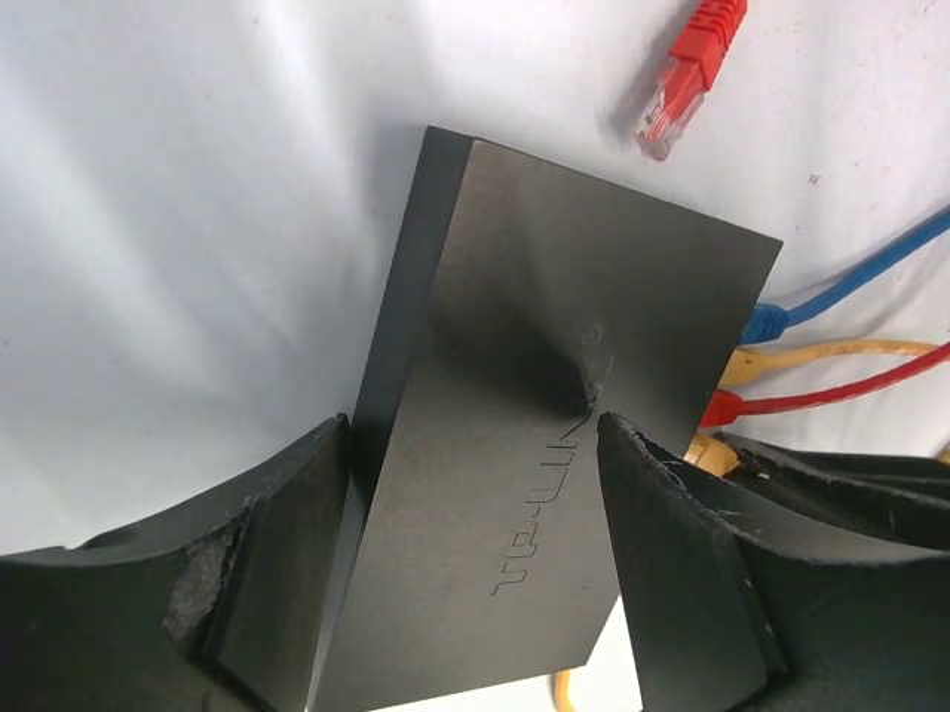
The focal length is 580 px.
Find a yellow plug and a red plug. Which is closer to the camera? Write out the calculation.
Yellow plug: at (707, 453), depth: about 20.2 cm
Red plug: at (698, 55), depth: about 13.9 cm
Depths: 13.9 < 20.2
Closer to the camera: red plug
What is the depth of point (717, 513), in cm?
8.4
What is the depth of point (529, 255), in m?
0.126
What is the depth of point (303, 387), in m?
0.140
